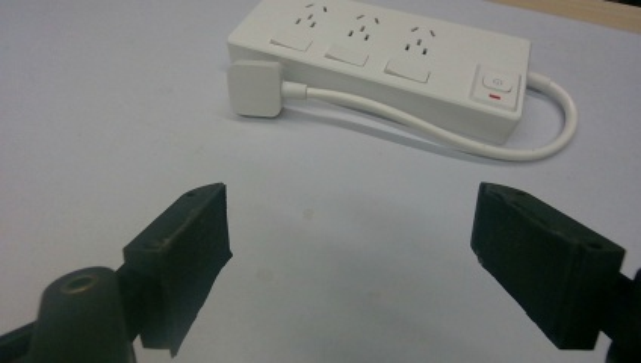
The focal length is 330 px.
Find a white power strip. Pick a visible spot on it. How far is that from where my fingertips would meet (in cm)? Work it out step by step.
Where the fingertips would meet: pixel (345, 200), depth ≈ 11.2 cm
White power strip: pixel (437, 68), depth ≈ 22.5 cm
Ahead = object depth - fingertip depth = 22.5 - 11.2 = 11.3 cm
Right of the fingertips ≈ 7.2 cm
Down from the fingertips ≈ -8.3 cm
Total distance = sqrt(ahead^2 + right^2 + down^2) = sqrt(11.3^2 + 7.2^2 + (-8.3)^2) = 15.8 cm
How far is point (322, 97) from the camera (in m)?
0.22
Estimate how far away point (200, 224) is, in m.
0.08
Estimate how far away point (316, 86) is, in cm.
24.1
